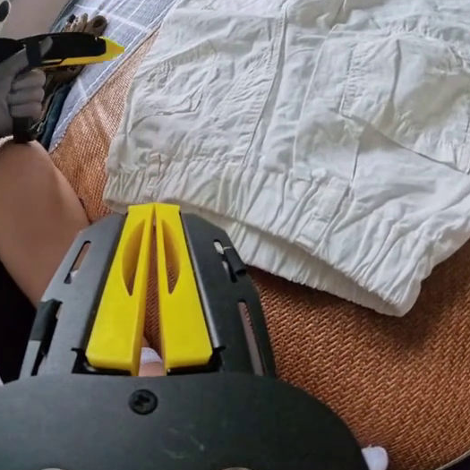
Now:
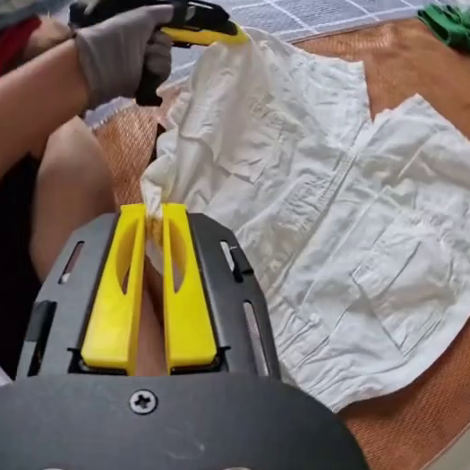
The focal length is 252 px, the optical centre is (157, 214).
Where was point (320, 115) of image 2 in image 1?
[243, 13]
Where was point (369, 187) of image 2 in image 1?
[315, 34]
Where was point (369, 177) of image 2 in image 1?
[311, 26]
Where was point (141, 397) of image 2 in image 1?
on the gripper
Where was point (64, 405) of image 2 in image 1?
on the gripper
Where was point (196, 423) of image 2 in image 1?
on the gripper
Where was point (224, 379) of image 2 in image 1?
on the gripper
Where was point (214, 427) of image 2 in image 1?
on the gripper
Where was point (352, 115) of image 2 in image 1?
out of view
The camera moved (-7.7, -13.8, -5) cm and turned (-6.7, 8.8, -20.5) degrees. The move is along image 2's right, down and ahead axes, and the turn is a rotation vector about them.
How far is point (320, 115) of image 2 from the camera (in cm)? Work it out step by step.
Match in image 1: (243, 13)
Lens distortion: too large to triangulate
Depth by eye ≈ 37.0 cm
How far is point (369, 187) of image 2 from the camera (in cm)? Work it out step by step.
Match in image 1: (315, 34)
Lens distortion: too large to triangulate
Depth by eye ≈ 28.7 cm
